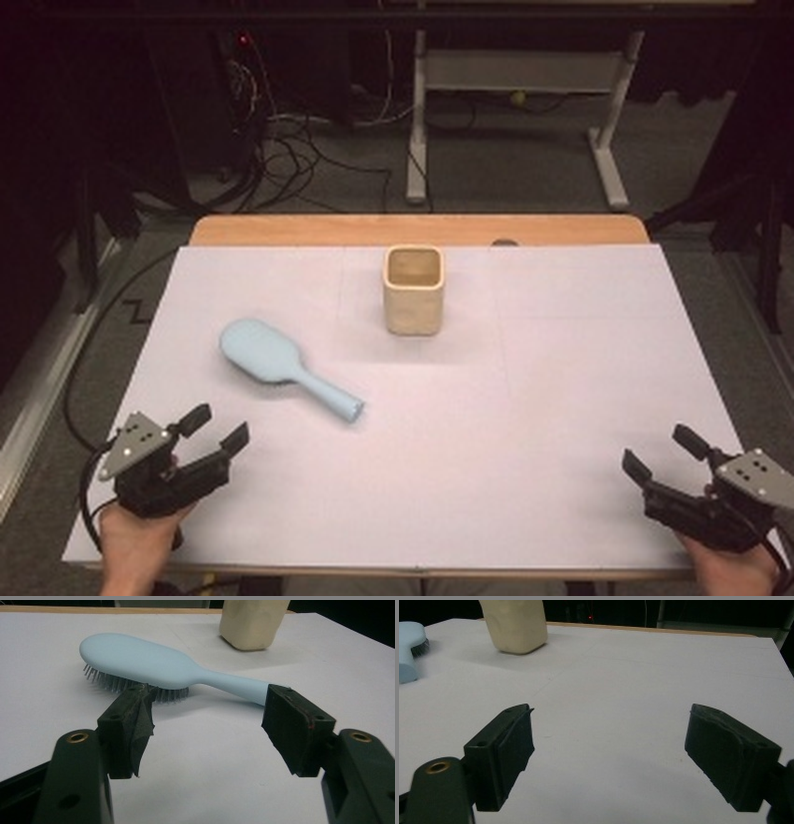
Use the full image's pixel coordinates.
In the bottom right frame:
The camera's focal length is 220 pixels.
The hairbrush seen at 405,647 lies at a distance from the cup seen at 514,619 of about 0.19 meters.
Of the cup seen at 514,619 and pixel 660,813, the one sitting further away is the cup seen at 514,619.
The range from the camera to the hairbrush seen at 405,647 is 0.34 meters.
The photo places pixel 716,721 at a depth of 0.08 meters.
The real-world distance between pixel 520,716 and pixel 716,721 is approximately 0.08 meters.
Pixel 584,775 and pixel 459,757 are 0.11 meters apart.
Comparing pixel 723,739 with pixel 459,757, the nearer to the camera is pixel 723,739.
